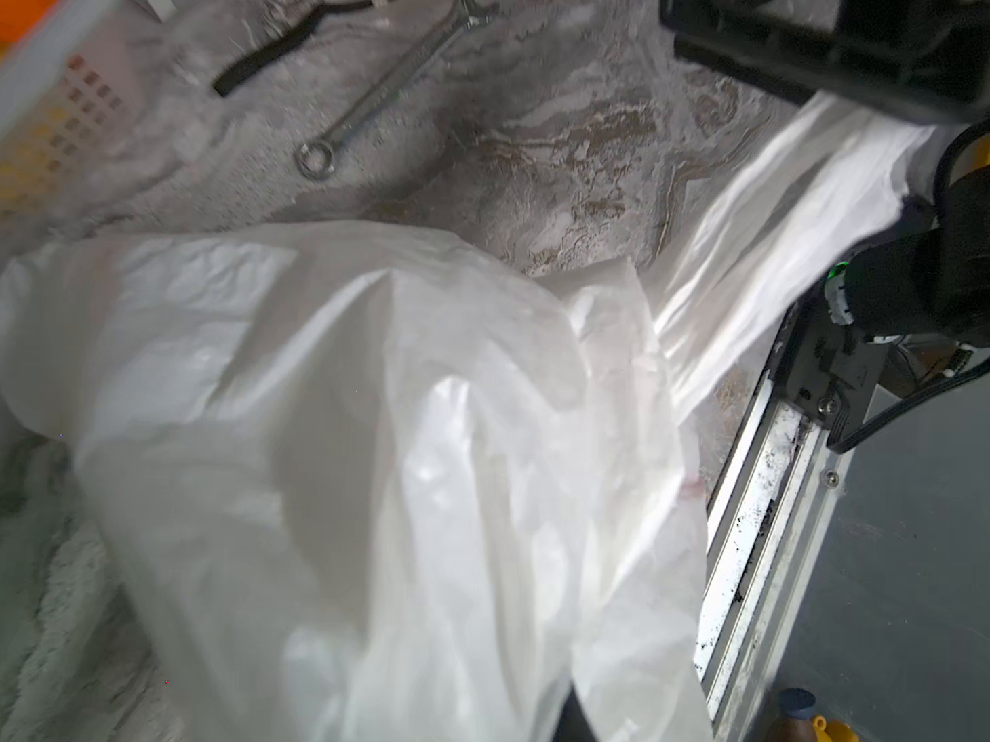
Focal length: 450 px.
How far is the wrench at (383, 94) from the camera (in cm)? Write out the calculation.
True size ≈ 16.6 cm
Edge pixels: (303, 174), (477, 2)
Apparent size = √((477 − 303)² + (174 − 2)²) = 245 px
Depth = focal length × true size / apparent size = 450 × 16.6 / 245 = 30.5 cm
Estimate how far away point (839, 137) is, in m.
0.118
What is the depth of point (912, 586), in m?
0.341
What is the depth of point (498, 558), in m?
0.071
